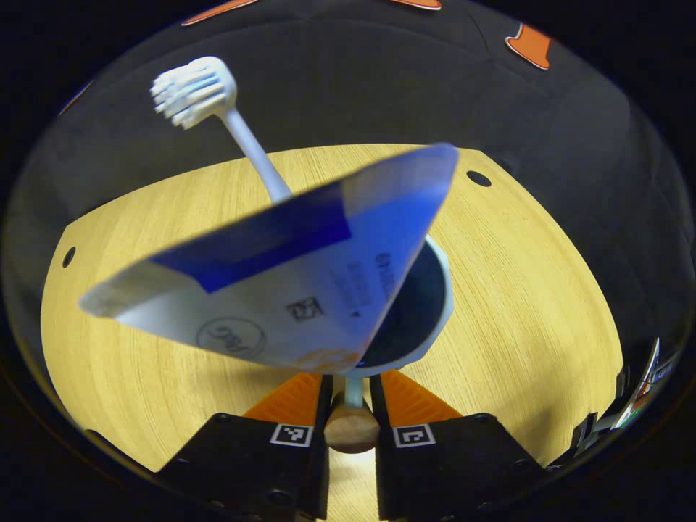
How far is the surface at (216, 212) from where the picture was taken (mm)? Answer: 262 mm
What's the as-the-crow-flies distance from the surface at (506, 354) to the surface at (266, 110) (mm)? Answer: 484 mm
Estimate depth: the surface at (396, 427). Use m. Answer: 0.061 m
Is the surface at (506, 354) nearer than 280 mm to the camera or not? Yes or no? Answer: yes
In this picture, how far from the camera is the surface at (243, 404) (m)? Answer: 0.148 m
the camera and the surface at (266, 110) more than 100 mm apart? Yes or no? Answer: yes
